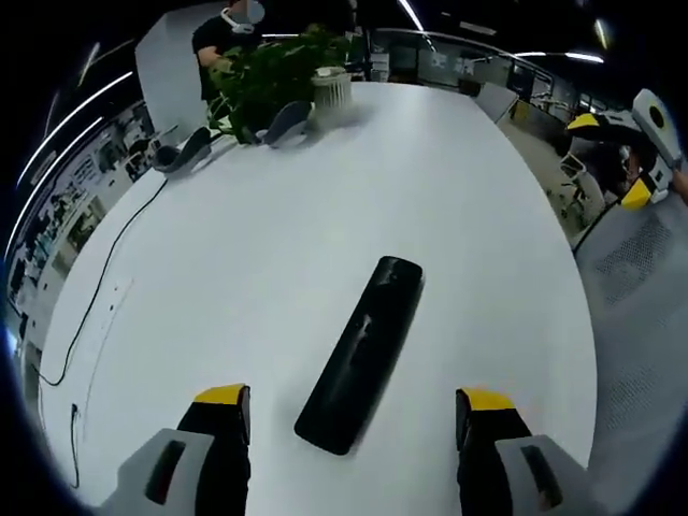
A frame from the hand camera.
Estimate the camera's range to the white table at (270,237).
8.7in
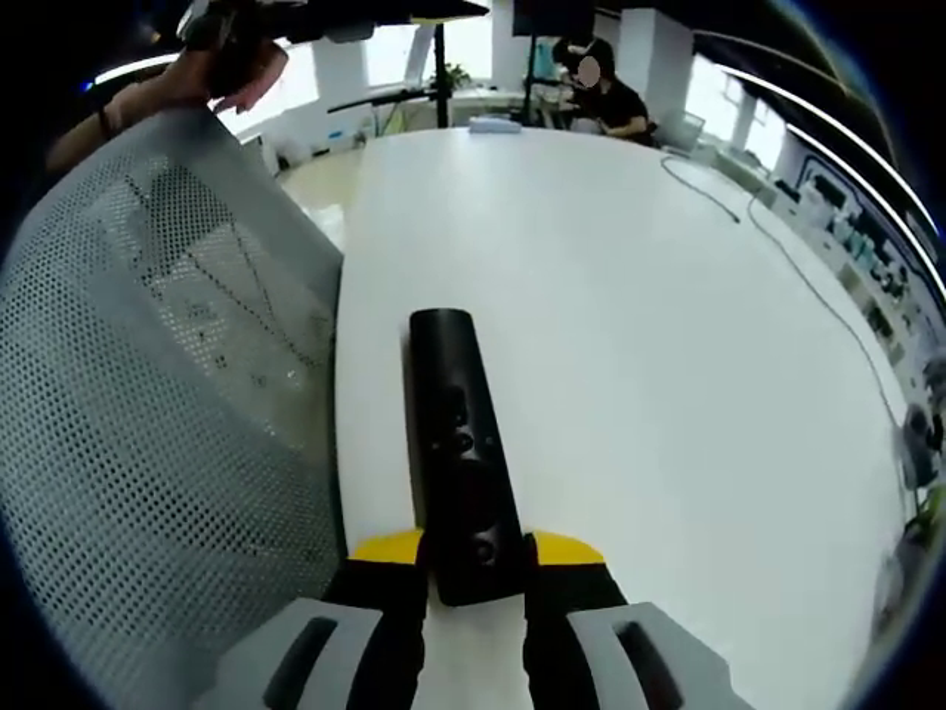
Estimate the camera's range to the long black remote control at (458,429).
5.0in
